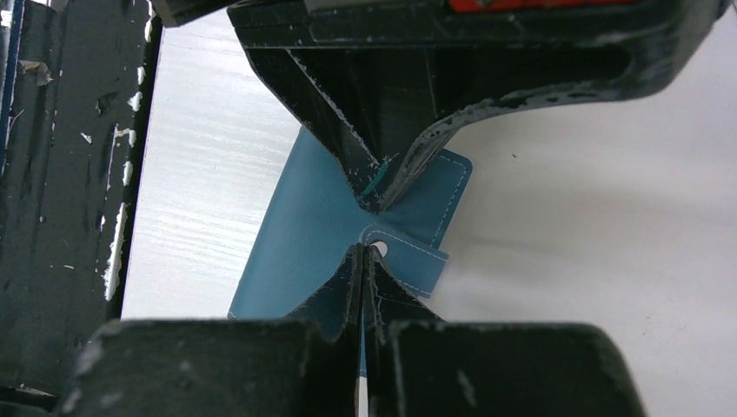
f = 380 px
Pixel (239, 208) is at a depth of 0.18 m.
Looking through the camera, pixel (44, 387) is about 0.18 m away.
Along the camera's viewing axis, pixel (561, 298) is 0.18 m out.
